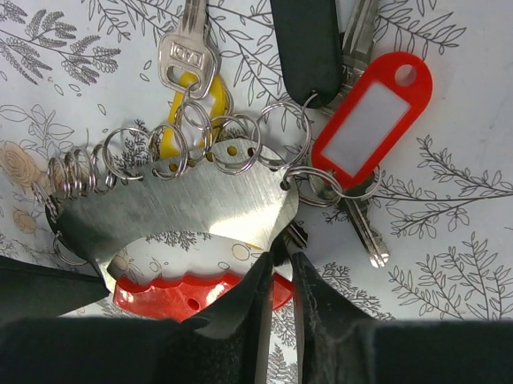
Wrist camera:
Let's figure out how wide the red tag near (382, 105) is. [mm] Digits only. 22
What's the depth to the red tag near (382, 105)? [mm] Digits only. 112
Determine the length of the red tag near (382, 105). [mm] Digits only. 44
